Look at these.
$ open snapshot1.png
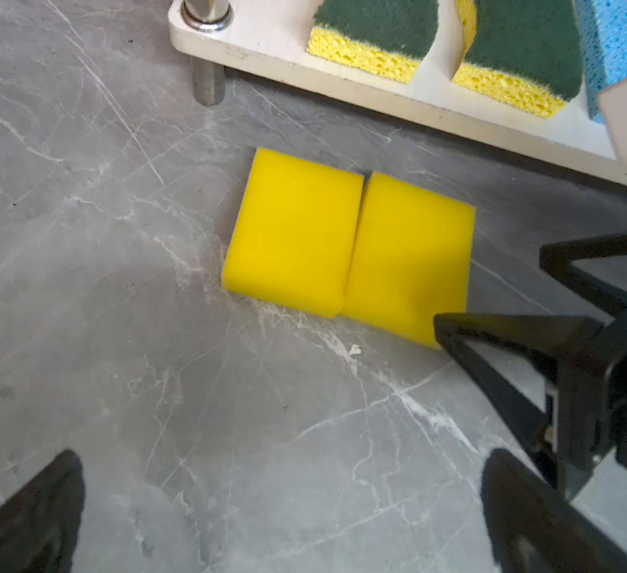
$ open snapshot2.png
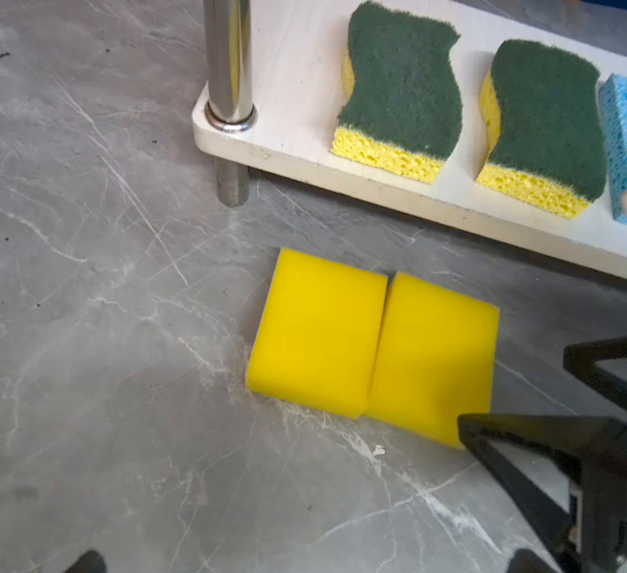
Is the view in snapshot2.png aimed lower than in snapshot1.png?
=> no
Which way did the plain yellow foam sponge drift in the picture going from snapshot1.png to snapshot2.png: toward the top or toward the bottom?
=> toward the bottom
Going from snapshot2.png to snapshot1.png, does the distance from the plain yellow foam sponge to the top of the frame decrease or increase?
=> decrease
